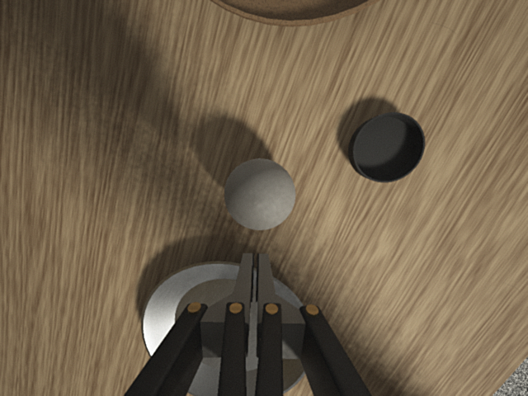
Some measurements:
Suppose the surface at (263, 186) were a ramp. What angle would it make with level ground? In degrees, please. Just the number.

25

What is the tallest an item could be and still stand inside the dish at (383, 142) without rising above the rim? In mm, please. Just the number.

12

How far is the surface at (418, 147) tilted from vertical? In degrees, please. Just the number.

2

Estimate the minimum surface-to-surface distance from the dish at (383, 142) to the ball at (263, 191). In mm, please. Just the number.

53

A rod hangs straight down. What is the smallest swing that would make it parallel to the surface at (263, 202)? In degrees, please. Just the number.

80

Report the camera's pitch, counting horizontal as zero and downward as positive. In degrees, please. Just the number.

76

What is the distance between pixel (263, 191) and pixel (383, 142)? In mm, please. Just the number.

116

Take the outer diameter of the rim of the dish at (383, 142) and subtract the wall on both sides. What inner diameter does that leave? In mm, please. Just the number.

52

